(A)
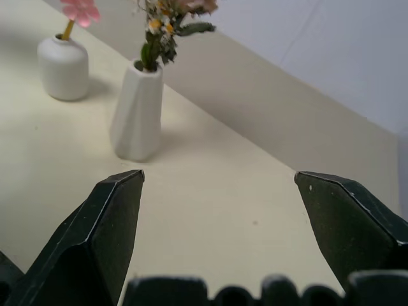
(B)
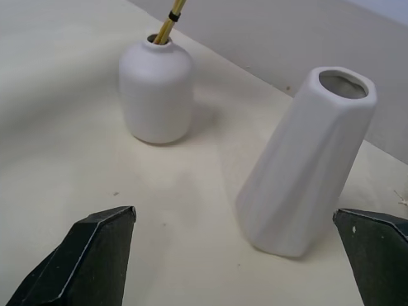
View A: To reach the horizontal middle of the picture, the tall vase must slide right.
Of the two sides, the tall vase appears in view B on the right.
